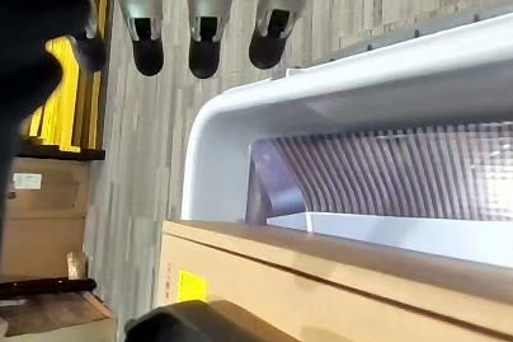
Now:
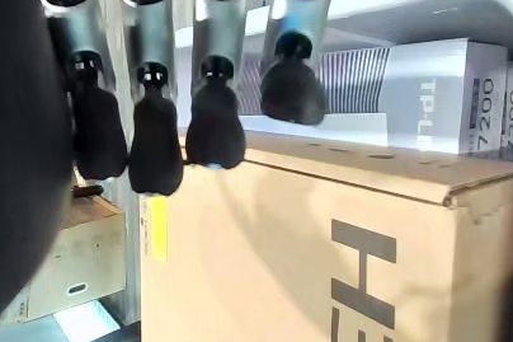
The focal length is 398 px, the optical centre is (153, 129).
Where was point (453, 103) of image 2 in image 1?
out of view
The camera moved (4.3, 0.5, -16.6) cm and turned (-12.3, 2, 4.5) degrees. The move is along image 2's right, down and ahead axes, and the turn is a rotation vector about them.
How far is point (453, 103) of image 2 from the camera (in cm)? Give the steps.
In image 1: out of view, so can't triangulate
Estimated depth ≈ 23.1 cm
